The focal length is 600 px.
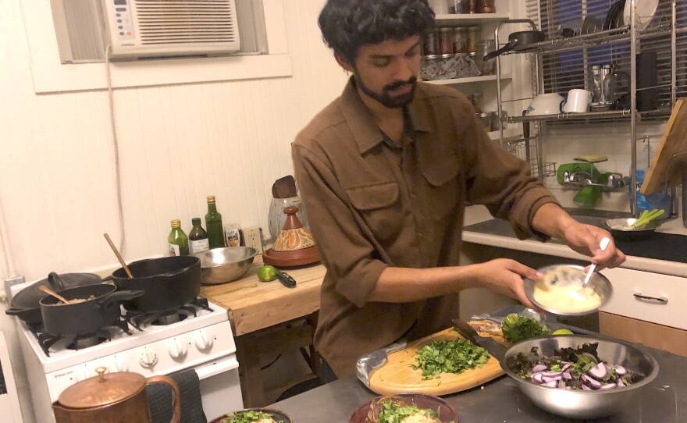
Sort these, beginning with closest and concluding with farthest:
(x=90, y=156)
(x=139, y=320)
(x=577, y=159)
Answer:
(x=139, y=320) < (x=90, y=156) < (x=577, y=159)

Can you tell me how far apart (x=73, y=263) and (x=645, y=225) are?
2.10 metres

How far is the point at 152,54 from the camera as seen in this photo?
229cm

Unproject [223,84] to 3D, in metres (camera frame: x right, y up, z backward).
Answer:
(-0.49, 0.52, -2.49)

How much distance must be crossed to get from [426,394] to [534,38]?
196cm

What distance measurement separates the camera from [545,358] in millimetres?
1092

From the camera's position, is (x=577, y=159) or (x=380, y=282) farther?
(x=577, y=159)

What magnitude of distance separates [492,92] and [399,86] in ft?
6.66

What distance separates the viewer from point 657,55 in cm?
240

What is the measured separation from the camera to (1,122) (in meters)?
2.07

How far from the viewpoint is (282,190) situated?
8.50ft

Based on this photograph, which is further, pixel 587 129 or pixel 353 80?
pixel 587 129

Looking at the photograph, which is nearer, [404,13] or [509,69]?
[404,13]

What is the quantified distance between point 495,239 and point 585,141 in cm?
76

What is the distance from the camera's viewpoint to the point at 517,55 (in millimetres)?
3020

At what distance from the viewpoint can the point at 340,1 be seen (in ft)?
4.02

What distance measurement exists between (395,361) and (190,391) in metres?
0.87

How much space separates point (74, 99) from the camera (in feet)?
7.19

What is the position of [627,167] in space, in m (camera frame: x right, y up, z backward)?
(1.24, 0.19, -2.64)

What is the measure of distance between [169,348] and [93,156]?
848 mm

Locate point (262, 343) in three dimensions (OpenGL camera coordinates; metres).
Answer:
(-0.31, -0.51, -2.32)

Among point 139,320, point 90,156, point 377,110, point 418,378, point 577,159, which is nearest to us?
point 418,378

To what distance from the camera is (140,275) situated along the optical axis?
203cm
